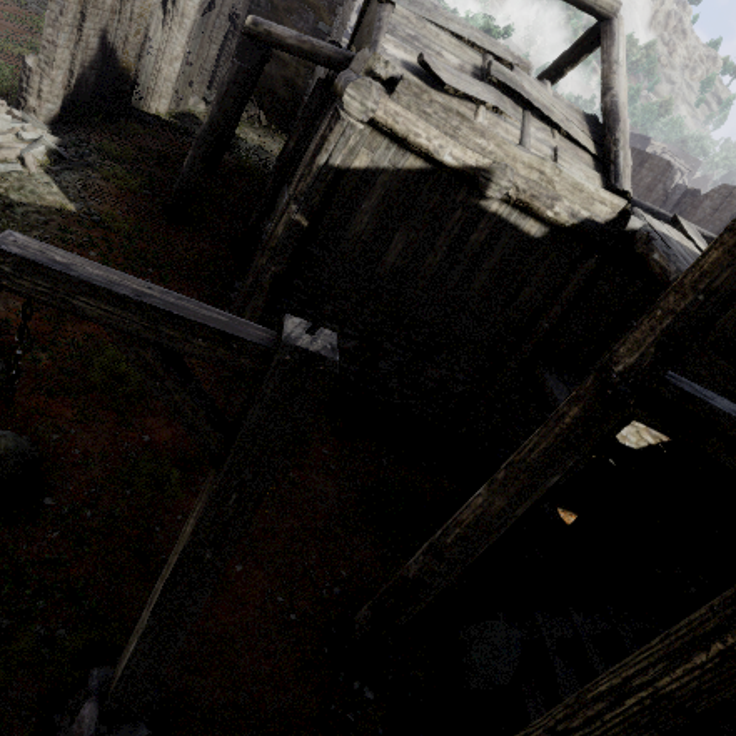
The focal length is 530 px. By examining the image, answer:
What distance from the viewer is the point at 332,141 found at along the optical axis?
8229 millimetres

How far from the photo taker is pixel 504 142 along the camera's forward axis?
8.77 meters

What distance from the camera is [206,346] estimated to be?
242 cm

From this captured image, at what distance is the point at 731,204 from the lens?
1398 inches

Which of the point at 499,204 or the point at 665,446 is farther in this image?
the point at 665,446

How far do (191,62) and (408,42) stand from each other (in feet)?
53.8

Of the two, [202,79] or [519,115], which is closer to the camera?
[519,115]

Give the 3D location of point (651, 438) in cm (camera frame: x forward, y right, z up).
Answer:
(1186, 607, -154)

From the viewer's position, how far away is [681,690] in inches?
106

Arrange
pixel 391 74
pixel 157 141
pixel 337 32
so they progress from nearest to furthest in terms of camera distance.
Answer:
1. pixel 391 74
2. pixel 157 141
3. pixel 337 32

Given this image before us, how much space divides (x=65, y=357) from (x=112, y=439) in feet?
5.52

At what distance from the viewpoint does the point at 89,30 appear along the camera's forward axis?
567 inches

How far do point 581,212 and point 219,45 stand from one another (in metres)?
21.6

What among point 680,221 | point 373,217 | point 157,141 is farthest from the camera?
point 157,141

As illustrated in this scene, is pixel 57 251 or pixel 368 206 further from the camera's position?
pixel 368 206

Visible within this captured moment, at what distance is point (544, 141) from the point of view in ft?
30.8

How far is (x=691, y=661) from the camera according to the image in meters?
2.69

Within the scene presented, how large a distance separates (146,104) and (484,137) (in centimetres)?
1647

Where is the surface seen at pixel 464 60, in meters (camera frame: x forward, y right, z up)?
(9.32, 1.60, 5.17)

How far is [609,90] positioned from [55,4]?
42.0 ft

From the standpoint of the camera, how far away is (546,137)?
31.0ft

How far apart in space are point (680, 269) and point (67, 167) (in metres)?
12.9

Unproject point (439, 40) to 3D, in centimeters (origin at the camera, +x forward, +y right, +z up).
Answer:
(923, 117, 547)
